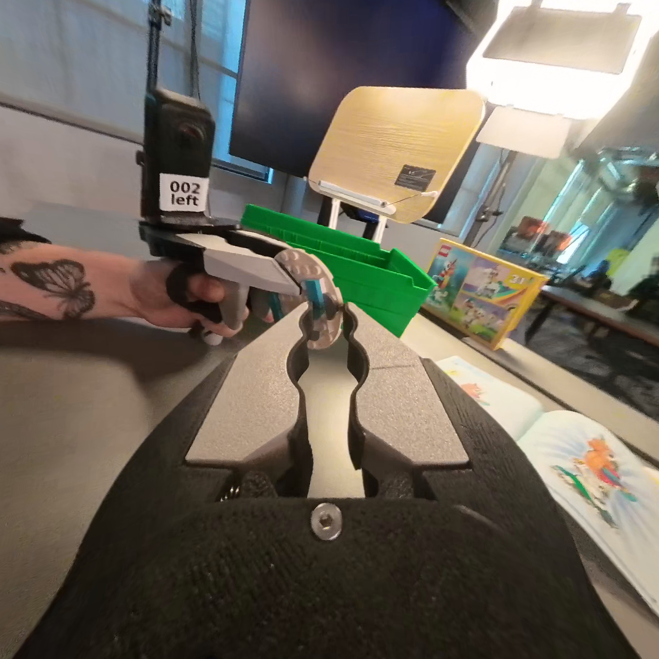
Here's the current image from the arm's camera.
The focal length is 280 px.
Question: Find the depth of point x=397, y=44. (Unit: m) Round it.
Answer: The depth is 1.38 m.

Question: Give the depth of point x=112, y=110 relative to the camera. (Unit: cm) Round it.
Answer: I'd say 201 cm.

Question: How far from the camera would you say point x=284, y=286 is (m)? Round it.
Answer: I'd say 0.16 m.

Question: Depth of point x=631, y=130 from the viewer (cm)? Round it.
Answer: The depth is 332 cm.

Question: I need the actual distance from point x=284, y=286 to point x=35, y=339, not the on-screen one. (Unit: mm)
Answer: It comes to 220 mm.

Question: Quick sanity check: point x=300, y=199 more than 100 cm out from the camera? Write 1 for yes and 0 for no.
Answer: 1

